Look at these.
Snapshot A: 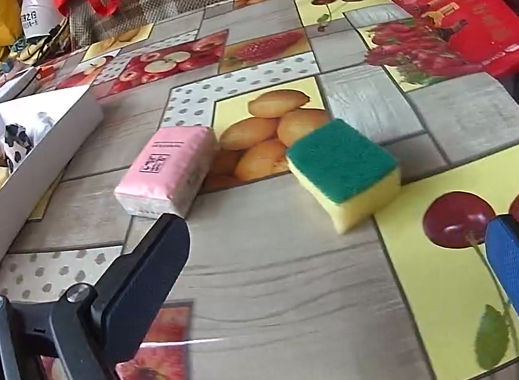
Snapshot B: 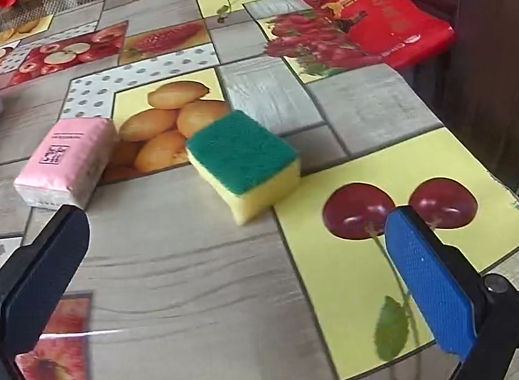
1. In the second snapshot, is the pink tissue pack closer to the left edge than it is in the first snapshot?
Yes.
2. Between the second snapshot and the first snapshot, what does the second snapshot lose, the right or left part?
Left.
